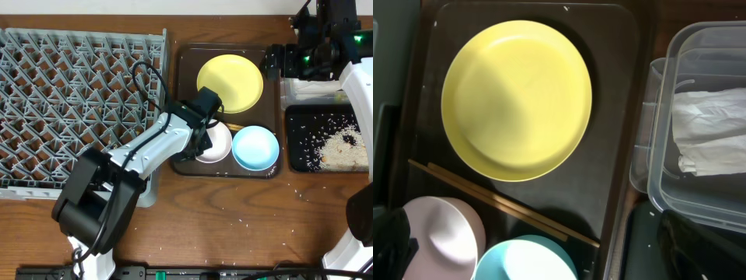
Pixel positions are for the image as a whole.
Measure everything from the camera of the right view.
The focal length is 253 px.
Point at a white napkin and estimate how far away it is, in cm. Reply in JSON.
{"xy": [727, 132], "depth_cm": 22.9}
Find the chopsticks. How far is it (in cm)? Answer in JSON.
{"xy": [509, 204], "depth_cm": 30.8}
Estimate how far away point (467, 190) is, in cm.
32.8
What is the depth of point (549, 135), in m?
0.295
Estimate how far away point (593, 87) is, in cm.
28.2
